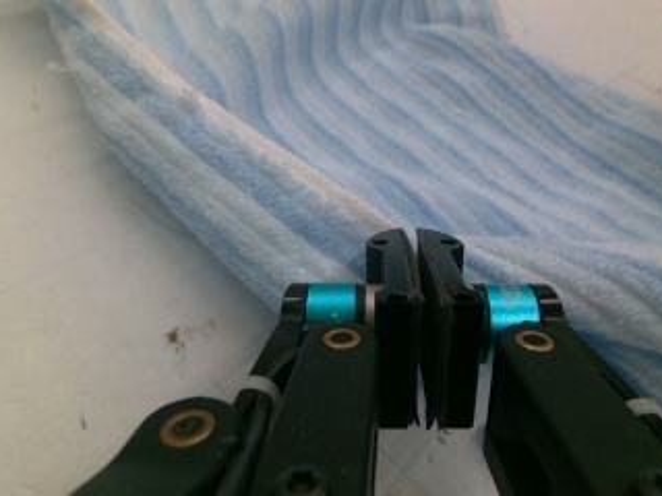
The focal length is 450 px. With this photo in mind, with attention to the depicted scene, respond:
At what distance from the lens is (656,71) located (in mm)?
275

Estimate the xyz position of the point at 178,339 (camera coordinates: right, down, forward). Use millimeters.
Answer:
(-40, 25, 123)

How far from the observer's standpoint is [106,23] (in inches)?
6.27

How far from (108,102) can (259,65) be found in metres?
0.064

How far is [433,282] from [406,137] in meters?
0.117

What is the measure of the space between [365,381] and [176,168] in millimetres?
97

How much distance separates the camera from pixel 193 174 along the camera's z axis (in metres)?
0.133

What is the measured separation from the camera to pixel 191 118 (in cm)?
14.0

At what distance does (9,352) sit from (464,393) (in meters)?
0.109

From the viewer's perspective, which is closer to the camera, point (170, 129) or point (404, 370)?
point (404, 370)

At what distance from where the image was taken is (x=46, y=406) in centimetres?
10.9

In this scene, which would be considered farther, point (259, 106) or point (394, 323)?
point (259, 106)

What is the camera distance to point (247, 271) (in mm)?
117

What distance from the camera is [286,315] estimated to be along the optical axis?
84 mm

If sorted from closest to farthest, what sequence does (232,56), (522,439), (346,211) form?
1. (522,439)
2. (346,211)
3. (232,56)

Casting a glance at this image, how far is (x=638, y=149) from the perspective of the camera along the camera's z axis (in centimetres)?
19.8

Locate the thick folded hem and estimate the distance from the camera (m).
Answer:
(269, 197), 0.129 m

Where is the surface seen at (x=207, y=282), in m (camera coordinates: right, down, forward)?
(-0.035, 0.010, 0.131)
